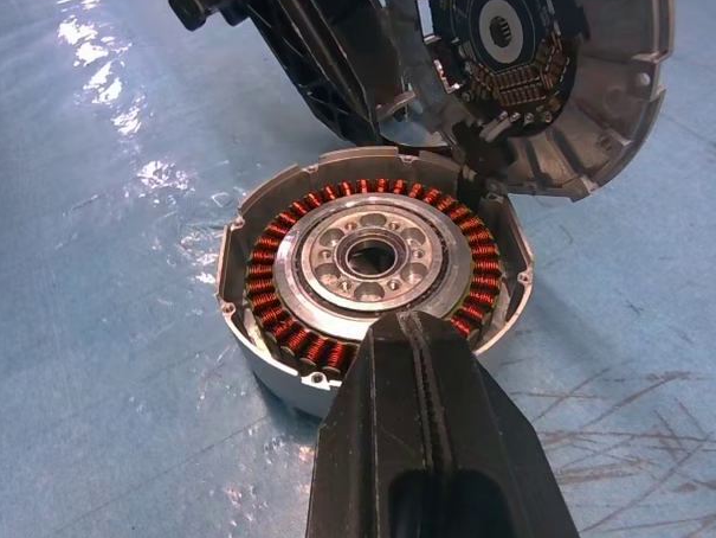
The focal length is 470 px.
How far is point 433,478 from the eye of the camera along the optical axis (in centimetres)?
6.0

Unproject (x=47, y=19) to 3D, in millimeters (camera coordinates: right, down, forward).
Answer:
(-229, -184, 340)

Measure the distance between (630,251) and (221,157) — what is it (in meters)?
0.182

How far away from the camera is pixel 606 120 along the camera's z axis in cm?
10.3

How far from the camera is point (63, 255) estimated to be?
7.50 inches

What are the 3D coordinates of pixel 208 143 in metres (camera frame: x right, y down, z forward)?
(-0.075, -0.062, 0.233)

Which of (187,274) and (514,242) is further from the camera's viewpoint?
(187,274)

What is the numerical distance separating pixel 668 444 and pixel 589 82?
102 mm

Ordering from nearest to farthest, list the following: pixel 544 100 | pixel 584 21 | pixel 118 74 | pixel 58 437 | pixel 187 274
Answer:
pixel 584 21 → pixel 544 100 → pixel 58 437 → pixel 187 274 → pixel 118 74

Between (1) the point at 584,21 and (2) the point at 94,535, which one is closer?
(1) the point at 584,21

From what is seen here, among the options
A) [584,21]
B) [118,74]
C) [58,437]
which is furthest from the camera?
[118,74]

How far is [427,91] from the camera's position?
15.7 centimetres

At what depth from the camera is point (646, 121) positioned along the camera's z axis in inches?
3.77

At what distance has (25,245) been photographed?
0.641 ft

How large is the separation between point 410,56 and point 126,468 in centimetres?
15.5

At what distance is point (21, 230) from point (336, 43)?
0.157 meters

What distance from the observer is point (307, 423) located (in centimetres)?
14.2

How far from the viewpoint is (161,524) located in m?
0.126

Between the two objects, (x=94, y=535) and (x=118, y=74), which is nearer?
(x=94, y=535)

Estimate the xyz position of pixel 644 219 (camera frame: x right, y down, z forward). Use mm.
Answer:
(115, -20, 188)

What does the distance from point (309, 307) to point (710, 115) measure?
0.229 metres

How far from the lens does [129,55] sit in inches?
11.74

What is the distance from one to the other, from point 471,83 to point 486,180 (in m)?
0.030
